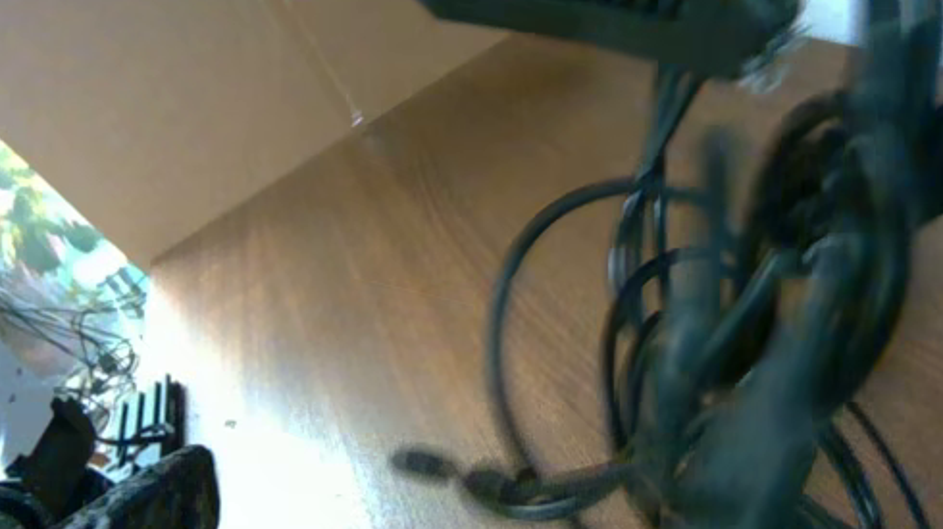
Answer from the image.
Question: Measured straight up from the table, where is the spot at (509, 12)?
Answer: 30.7 centimeters

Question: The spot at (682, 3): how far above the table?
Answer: 30.3 centimeters

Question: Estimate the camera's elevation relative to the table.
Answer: 35.2 centimeters

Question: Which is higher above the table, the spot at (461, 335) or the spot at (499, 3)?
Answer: the spot at (499, 3)

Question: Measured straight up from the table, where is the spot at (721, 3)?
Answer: 30.3 centimeters

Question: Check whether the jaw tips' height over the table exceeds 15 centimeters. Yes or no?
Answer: yes

